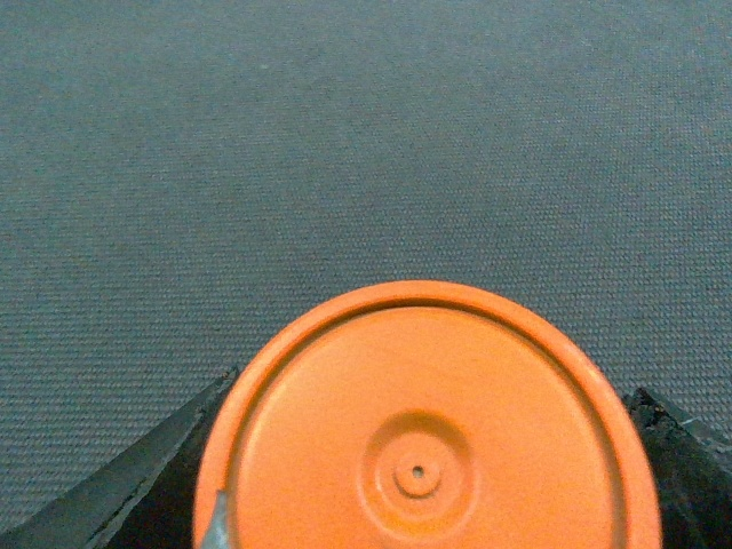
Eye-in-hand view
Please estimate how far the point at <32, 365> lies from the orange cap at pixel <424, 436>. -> ~14.4 cm
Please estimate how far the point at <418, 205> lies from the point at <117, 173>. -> ~13.4 cm
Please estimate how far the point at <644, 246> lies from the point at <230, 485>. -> ~15.5 cm
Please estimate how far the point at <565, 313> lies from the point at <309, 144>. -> ~12.8 cm
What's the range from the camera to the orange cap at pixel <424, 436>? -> ~6.4 cm
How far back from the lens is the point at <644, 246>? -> ~16.0 cm
